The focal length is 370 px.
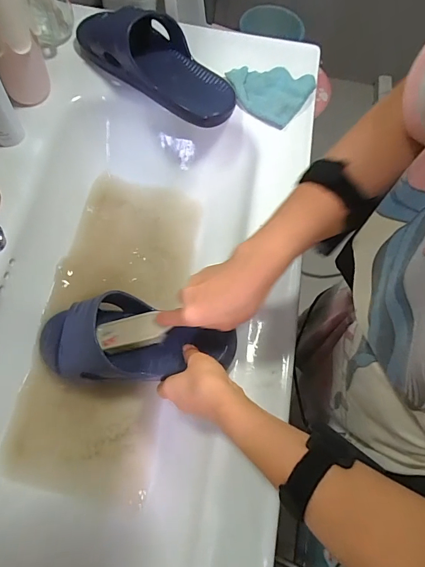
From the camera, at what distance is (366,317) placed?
1.164ft

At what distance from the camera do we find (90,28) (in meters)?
0.568

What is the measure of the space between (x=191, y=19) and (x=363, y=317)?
4.344ft

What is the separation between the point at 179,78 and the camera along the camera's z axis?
55.1 cm

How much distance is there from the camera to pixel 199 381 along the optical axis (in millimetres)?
367

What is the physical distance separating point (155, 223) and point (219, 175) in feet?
0.436

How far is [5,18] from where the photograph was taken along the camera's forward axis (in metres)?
0.418

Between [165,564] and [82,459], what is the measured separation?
16.8cm

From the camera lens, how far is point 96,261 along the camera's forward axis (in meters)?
0.580

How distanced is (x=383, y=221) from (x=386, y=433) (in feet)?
0.663

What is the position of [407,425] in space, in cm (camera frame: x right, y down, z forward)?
(16.8, 12.4, 34.3)

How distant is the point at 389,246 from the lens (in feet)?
1.073

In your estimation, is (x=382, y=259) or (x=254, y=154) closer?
(x=382, y=259)

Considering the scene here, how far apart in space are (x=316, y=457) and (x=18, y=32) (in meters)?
0.571

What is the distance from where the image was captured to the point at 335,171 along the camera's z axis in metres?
0.331

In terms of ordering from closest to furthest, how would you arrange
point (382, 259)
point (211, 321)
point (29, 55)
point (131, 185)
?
point (382, 259)
point (211, 321)
point (29, 55)
point (131, 185)

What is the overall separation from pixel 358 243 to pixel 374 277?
0.121 feet

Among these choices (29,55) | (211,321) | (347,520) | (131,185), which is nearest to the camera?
(347,520)

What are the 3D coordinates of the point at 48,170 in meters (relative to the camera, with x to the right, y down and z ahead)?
(-0.263, -0.181, 0.565)

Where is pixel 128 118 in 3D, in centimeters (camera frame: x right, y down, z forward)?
(-13.9, -26.8, 58.9)

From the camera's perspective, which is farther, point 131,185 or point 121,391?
point 131,185

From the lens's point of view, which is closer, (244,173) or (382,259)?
(382,259)

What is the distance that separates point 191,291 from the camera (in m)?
0.392
